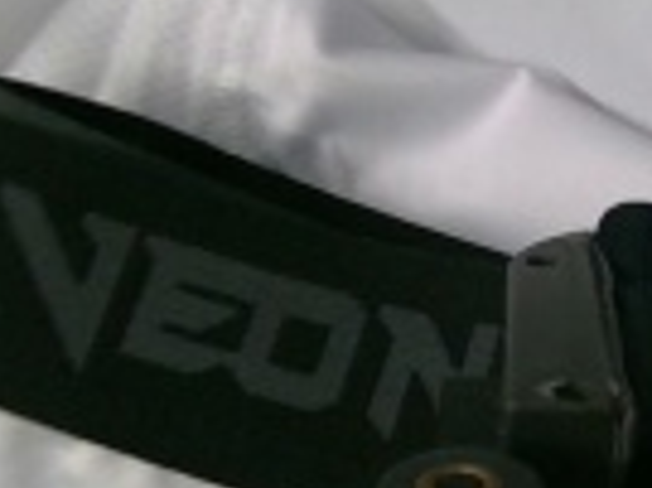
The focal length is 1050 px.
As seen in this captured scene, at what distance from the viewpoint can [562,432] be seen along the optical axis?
7.2cm

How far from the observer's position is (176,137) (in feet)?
0.557

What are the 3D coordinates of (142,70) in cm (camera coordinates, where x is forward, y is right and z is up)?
(19.0, -3.0, 3.0)

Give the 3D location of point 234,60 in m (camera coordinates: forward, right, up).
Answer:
(0.182, -0.014, 0.031)

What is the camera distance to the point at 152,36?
19.1 cm

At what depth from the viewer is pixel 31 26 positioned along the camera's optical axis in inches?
11.65

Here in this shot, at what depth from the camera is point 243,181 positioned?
0.547 ft

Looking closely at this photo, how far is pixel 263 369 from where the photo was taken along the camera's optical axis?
0.139 meters

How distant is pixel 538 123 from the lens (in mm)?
176

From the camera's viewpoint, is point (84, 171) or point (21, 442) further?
point (21, 442)

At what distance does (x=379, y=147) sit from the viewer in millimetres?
180

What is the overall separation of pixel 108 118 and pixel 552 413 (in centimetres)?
11.4

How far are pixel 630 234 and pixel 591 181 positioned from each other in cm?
5.7

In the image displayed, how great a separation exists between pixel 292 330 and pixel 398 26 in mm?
88

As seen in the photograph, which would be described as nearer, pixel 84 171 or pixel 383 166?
pixel 84 171

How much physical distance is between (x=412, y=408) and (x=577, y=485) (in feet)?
0.202

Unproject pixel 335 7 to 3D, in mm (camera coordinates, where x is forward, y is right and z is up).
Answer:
(184, 2, 41)

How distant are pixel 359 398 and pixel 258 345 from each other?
15 mm

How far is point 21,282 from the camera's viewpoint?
0.152 metres
